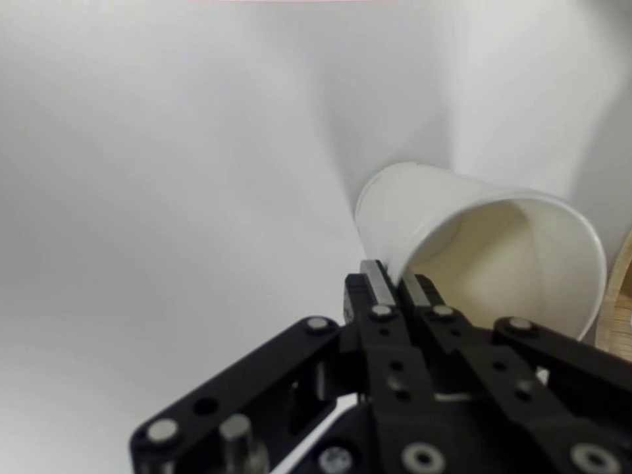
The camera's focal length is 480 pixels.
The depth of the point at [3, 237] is 245 mm.
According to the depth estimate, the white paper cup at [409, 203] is 182 mm from the camera.
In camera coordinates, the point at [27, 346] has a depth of 266 mm.
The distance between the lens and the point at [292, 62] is 231 mm.
